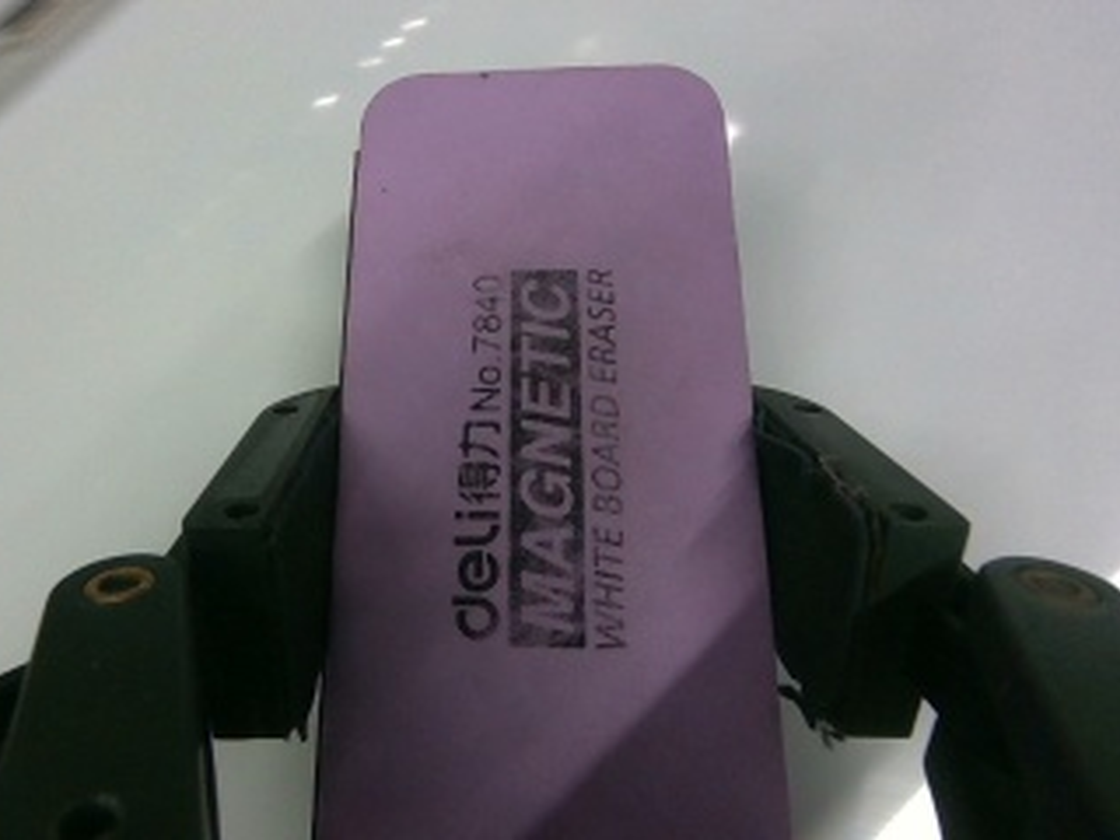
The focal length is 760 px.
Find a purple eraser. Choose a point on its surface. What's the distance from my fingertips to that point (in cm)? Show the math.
Where the fingertips would meet: pixel (530, 471), depth ≈ 11.4 cm
Purple eraser: pixel (551, 701), depth ≈ 7.6 cm
Forward = object depth − fingertip depth = 7.6 − 11.4 = -3.8 cm
Right of the fingertips ≈ -0.1 cm
Down from the fingertips ≈ 2.1 cm
Total distance = √(forward² + right² + down²) = √((-3.8)² + (-0.1)² + 2.1²) = 4.3 cm
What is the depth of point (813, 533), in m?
0.072
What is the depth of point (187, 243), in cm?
14.7
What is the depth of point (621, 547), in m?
0.079
